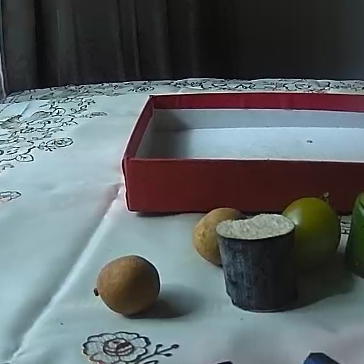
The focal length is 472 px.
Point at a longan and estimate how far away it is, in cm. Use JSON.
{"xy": [128, 285], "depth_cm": 19.3}
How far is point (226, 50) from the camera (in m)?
1.340
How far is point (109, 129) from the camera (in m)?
0.465
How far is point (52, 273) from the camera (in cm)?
23.4
